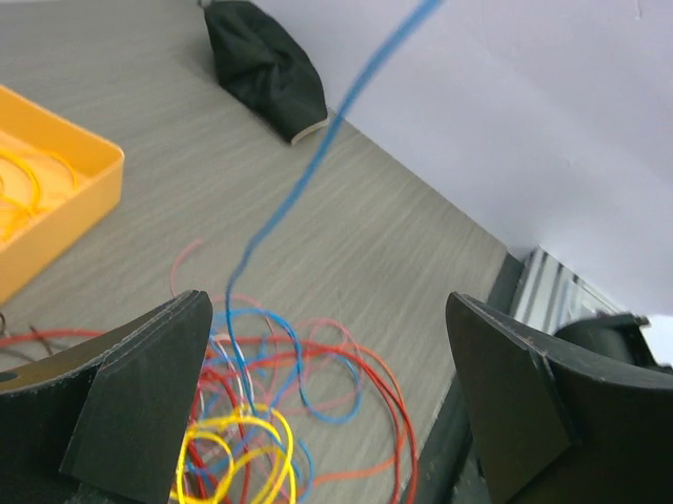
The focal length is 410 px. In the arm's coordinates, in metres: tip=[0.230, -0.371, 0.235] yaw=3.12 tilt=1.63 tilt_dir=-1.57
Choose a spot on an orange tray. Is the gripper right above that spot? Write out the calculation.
Orange tray: at (76, 165)
Going straight down, the gripper lands at: (219, 467)
Gap right in the image ≈ -0.184 m
Gap up in the image ≈ 0.239 m
Image right, in the arm's axes = (cos(yaw), sin(yaw)) = (cos(3.12), sin(3.12)) = (-1.000, 0.022)
Image up, in the arm's axes = (-sin(yaw), cos(yaw)) = (-0.022, -1.000)
Move = gap right · image right + gap up · image up = -0.184 · (-1.000, 0.022) + 0.239 · (-0.022, -1.000) = (0.179, -0.243) m
Goal = tip + move = (0.230, -0.371) + (0.179, -0.243) = (0.409, -0.614) m
Length of the move = √(0.179² + (-0.243)²) = 0.302 m
Lined up (within 0.02 m)? 0.302 ≥ 0.02, so no
